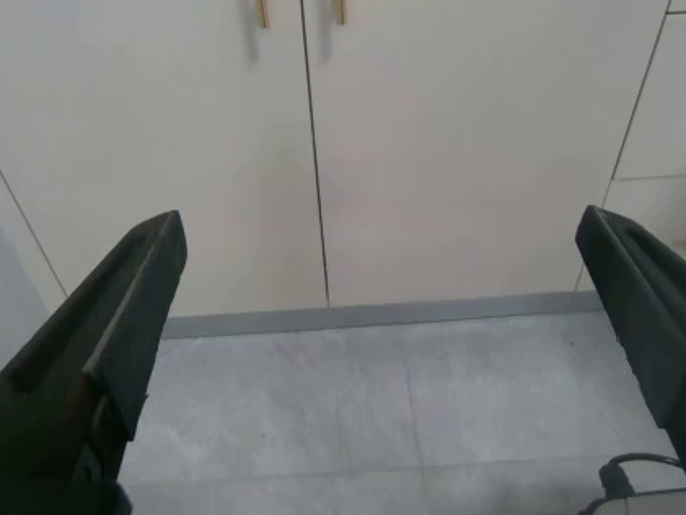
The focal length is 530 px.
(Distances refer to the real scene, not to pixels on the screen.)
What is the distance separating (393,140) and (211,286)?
36.8 centimetres

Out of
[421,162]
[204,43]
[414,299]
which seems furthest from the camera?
[414,299]

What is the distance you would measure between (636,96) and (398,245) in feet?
1.206

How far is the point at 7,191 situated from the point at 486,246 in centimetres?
67.6

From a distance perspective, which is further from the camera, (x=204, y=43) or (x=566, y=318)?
(x=566, y=318)

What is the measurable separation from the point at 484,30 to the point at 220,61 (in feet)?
0.982

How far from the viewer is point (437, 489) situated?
0.759m

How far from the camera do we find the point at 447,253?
81.5cm

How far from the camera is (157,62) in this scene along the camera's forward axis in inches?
23.32

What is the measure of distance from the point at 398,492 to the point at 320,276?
338mm

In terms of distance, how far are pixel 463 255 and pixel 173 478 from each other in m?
0.552

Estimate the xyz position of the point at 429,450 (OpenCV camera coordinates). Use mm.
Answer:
(130, 294, 806)

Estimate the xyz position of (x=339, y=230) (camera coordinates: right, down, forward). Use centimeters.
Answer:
(-0.6, -4.0, 77.3)

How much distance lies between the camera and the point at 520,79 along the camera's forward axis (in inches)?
24.74

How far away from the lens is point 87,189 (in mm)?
698

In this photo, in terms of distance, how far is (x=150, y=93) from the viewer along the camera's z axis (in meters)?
0.617

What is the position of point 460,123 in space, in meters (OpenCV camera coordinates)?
(0.147, -0.170, 0.665)

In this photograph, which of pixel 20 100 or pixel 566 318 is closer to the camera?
pixel 20 100

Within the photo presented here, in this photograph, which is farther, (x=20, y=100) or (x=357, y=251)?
(x=357, y=251)

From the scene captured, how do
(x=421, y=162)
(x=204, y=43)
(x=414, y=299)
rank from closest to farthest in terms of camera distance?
1. (x=204, y=43)
2. (x=421, y=162)
3. (x=414, y=299)

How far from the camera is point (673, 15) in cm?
58.7

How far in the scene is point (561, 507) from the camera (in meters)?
0.736

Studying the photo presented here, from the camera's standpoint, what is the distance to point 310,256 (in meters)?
0.804
